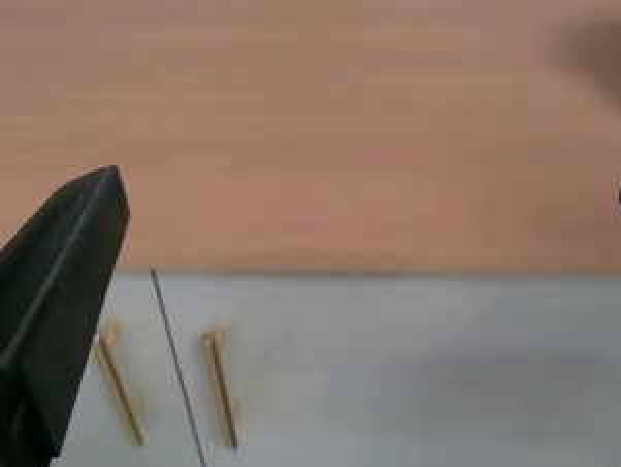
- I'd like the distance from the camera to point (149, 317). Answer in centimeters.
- 49.2cm
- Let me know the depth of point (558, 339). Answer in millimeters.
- 500mm
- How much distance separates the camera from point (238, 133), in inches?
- 20.9in
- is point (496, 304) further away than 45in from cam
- No
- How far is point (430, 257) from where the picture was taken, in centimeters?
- 42.5cm
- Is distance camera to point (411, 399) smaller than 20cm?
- No
